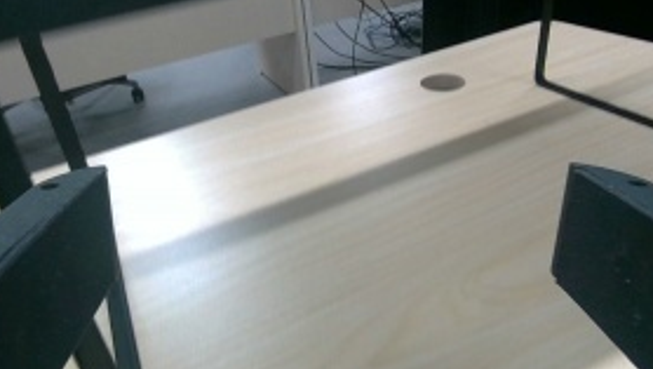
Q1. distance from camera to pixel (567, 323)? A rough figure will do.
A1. Roughly 12 in.

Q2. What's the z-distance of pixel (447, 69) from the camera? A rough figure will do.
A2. I'd say 25 in.

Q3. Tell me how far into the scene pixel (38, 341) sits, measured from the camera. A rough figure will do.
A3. Its depth is about 3 in.

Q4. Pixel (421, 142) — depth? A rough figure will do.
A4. Maybe 20 in.

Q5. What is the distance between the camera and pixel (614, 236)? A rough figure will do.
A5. Around 3 in.

